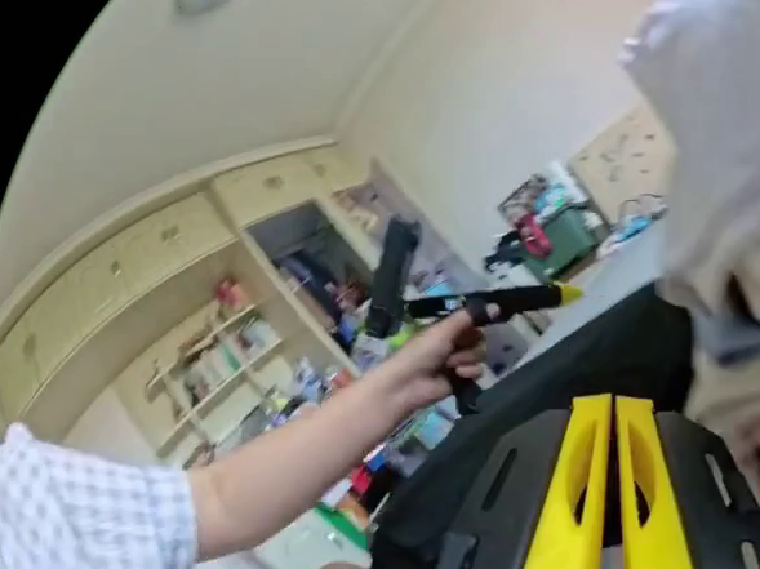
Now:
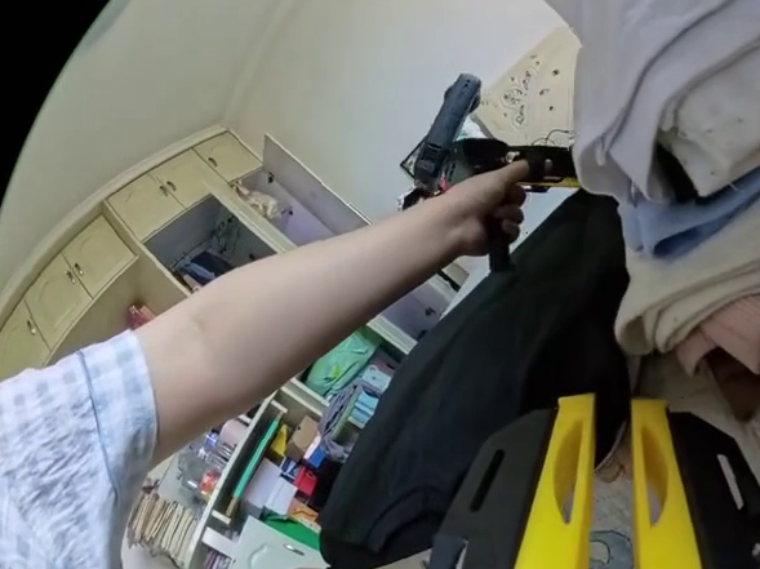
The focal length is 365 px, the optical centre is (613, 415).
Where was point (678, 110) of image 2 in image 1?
[741, 259]
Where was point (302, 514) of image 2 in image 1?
[351, 509]
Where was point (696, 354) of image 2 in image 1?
[744, 449]
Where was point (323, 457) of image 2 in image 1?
[382, 463]
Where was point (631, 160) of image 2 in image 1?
[704, 286]
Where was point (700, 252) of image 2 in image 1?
[754, 367]
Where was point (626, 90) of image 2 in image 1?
[705, 230]
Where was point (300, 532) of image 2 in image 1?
[344, 524]
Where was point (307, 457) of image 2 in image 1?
[368, 461]
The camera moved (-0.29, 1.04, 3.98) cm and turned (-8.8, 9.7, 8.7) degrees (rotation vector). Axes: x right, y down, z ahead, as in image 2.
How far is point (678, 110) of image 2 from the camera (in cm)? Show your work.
Same point in image 1: (741, 259)
Lens distortion: too large to triangulate
Depth ≈ 10.7 cm
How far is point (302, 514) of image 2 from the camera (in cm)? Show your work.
Same point in image 1: (351, 509)
Lens distortion: too large to triangulate
Depth ≈ 199.2 cm
